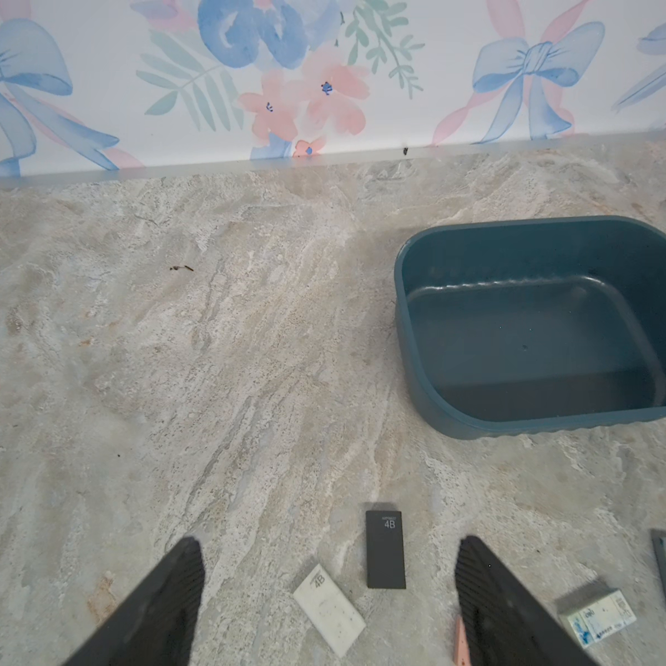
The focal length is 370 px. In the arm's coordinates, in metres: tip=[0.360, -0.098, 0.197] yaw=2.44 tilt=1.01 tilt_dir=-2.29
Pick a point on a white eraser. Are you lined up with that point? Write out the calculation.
White eraser: pixel (329, 606)
Going straight down, the gripper lands at: (327, 566)
Gap right in the picture ≈ 0.001 m
Gap up in the picture ≈ -0.020 m
Picture right, in the arm's axes = (cos(yaw), sin(yaw)) = (cos(2.44), sin(2.44)) = (-0.764, 0.645)
Picture up, in the arm's axes = (-sin(yaw), cos(yaw)) = (-0.645, -0.764)
Move = gap right × picture right + gap up × picture up = 0.001 × (-0.764, 0.645) + (-0.020) × (-0.645, -0.764) = (0.012, 0.016) m
Target = tip + move = (0.360, -0.098) + (0.012, 0.016) = (0.372, -0.082) m
Length of the move = √(0.012² + 0.016²) = 0.02000 m
Lined up (within 0.02 m)? 0.02000 ≥ 0.02, so no
